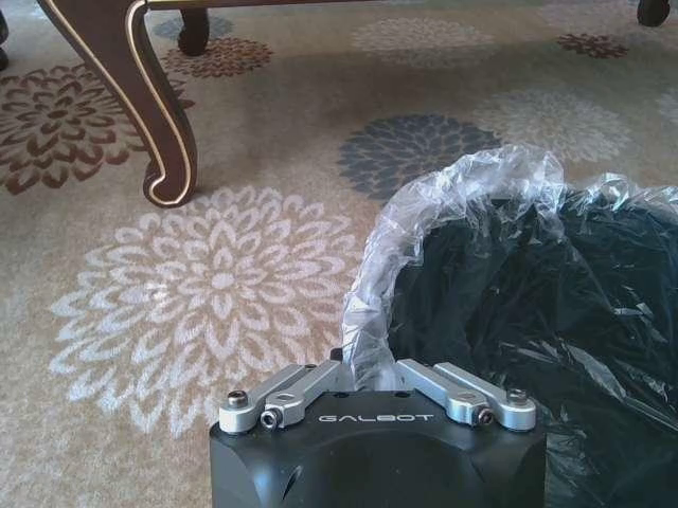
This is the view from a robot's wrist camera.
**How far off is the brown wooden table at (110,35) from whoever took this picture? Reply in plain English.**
Around 52.7 centimetres.

